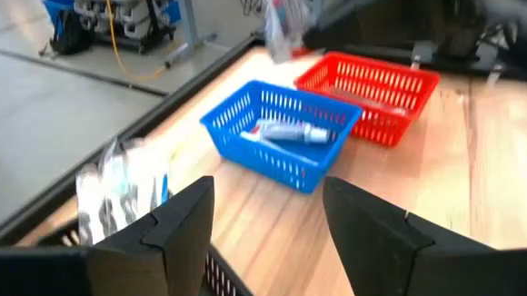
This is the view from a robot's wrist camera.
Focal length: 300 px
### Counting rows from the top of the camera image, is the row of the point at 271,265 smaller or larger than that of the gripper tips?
larger

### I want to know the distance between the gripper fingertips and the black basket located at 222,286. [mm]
approximately 140 millimeters

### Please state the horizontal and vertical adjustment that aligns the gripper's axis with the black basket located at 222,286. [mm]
left by 27 millimeters, down by 119 millimeters

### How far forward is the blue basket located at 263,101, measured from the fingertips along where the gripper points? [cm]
approximately 30.0 centimeters

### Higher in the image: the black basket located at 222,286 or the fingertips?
the fingertips

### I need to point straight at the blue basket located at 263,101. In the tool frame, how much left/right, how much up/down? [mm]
right by 14 millimeters, down by 31 millimeters

